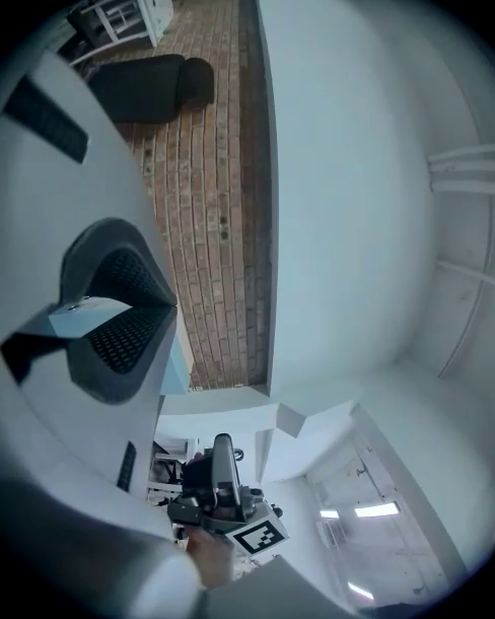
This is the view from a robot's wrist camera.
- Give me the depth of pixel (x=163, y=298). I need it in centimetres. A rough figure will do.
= 10
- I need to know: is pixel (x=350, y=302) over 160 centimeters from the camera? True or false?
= False
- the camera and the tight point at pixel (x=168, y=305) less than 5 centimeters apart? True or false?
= False
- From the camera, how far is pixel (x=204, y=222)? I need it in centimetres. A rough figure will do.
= 64
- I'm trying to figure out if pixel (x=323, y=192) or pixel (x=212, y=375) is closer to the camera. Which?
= pixel (x=323, y=192)
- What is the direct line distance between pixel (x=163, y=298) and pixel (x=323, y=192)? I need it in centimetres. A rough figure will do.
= 77
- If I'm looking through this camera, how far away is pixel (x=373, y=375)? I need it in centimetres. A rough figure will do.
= 118
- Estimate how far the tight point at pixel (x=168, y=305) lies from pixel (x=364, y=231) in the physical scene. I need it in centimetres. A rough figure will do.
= 93
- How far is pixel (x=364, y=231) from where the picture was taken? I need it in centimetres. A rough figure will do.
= 62
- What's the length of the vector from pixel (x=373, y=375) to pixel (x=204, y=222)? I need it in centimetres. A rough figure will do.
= 186
